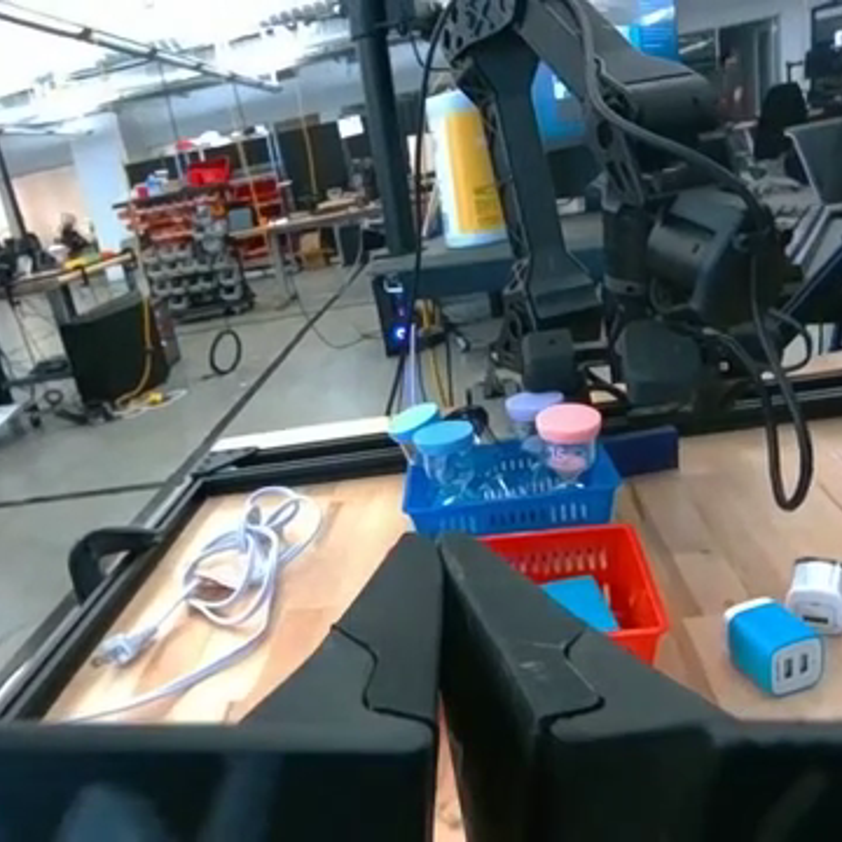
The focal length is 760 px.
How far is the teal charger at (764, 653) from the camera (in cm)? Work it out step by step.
Real size ≈ 3.9 cm
Endpoints: (744, 674), (798, 619)
Size in pixels = √((798 − 744)² + (674 − 619)²) = 77 px
Depth = focal length × real size ÷ size in pixels = 760 × 3.9 ÷ 77 = 38.5 cm
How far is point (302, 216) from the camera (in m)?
5.020
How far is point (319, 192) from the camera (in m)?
5.054
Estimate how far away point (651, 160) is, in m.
0.476
